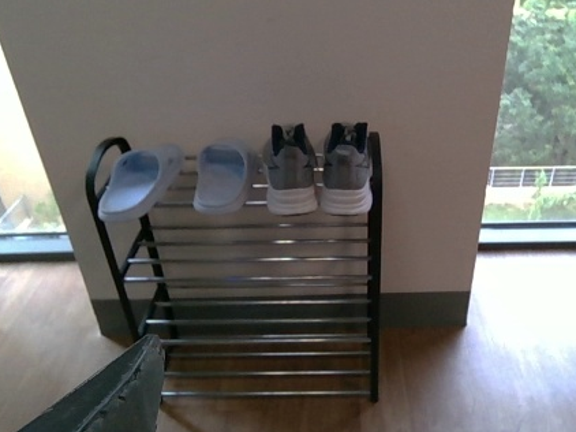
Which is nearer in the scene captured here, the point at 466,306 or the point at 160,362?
the point at 160,362

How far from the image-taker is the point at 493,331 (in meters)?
1.123

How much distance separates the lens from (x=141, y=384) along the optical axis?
0.090 metres

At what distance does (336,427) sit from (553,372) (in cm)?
44.8

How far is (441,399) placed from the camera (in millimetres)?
985

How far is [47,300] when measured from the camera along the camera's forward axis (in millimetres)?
1340

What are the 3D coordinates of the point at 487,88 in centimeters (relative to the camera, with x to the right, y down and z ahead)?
(33.2, -21.3, 87.9)

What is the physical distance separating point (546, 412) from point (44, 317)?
3.569 ft

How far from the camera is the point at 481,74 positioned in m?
0.867

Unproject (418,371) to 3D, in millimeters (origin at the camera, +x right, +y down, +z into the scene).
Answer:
(258, 307, 1048)

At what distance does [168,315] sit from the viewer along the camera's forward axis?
1.183m

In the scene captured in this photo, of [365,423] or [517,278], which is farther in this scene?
[517,278]

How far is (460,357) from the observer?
107.0 cm

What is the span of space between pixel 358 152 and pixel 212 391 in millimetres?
554

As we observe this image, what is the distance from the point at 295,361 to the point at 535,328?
1.718 ft

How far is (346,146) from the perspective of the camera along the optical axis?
80.5 cm

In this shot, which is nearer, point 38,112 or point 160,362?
point 160,362
